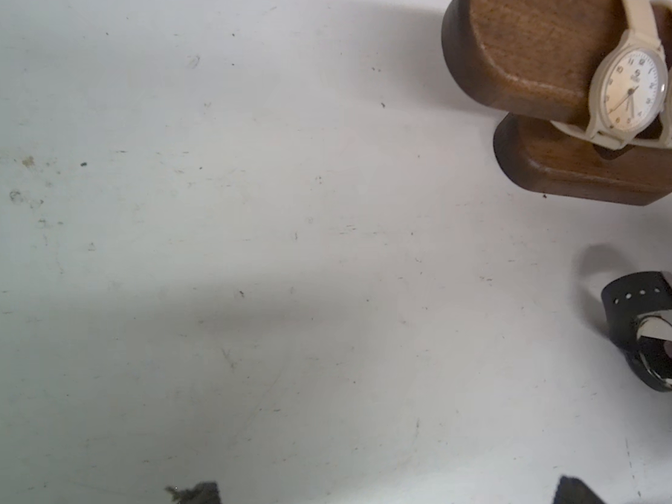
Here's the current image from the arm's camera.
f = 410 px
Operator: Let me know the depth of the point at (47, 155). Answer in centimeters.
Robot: 18.8 centimeters
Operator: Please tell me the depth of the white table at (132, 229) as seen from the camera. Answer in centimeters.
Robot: 18.4 centimeters
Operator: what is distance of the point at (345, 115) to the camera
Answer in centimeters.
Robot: 22.1 centimeters
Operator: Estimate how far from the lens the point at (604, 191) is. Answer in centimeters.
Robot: 22.6 centimeters
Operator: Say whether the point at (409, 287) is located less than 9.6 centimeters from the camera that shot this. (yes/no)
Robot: no
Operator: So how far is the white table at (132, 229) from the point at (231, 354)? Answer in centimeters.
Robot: 6.5 centimeters
